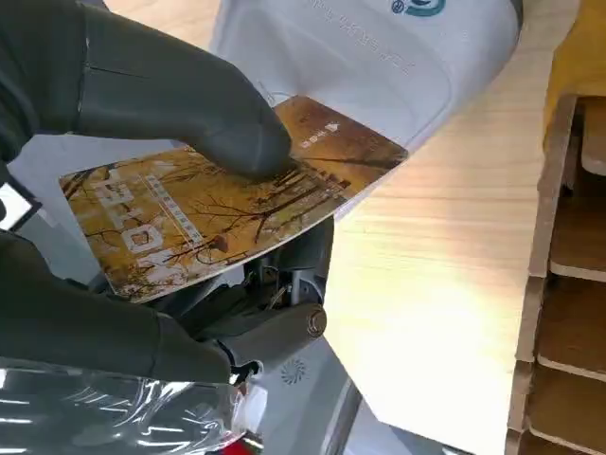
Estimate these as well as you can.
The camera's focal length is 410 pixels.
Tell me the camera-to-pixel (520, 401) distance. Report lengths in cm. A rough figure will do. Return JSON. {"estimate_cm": 11}
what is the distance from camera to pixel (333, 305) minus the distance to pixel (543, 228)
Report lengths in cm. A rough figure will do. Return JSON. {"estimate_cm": 22}
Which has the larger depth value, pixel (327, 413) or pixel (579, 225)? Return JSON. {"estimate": "pixel (327, 413)"}
